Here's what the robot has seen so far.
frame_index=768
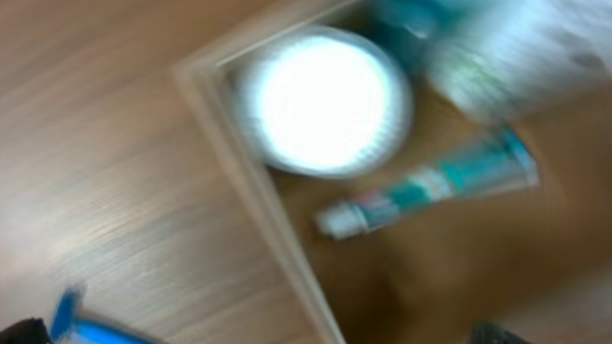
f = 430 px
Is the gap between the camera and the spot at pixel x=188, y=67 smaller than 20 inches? Yes.
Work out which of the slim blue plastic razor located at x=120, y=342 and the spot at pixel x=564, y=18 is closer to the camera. The spot at pixel x=564, y=18.
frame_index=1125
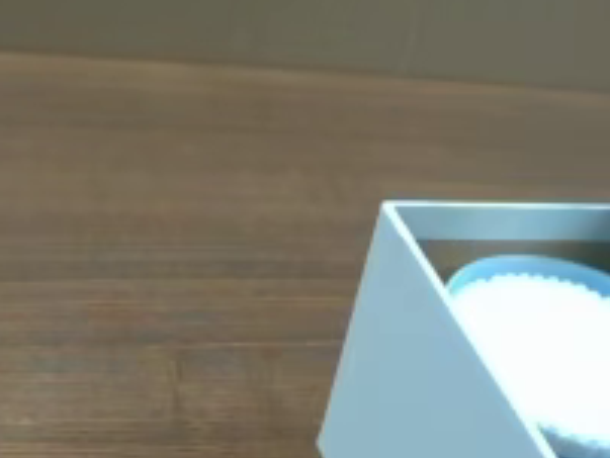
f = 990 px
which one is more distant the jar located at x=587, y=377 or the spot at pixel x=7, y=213 The more distant is the spot at pixel x=7, y=213.
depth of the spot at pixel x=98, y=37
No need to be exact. Roughly 24 inches.
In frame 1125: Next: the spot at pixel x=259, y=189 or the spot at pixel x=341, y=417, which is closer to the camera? The spot at pixel x=341, y=417 is nearer the lens.
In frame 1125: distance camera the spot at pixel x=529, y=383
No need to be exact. 11 inches, roughly.
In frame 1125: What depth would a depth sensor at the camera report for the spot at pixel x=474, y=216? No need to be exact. Maybe 13 inches.
